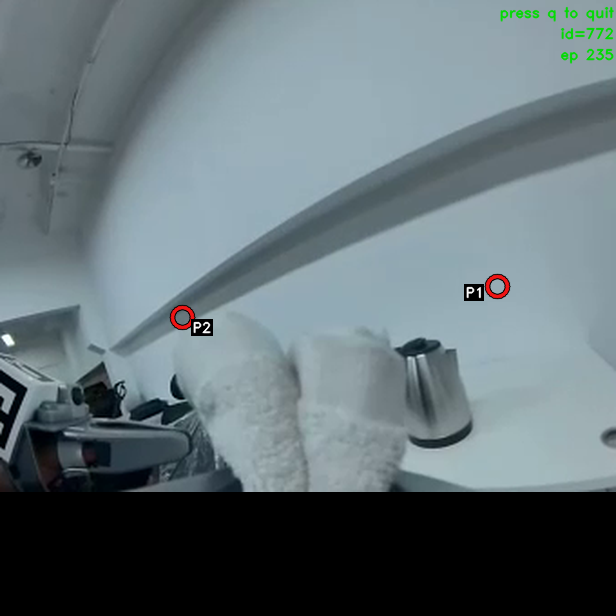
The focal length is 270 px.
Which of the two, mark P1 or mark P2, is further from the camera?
Mark P2
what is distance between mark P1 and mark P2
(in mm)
1931 mm
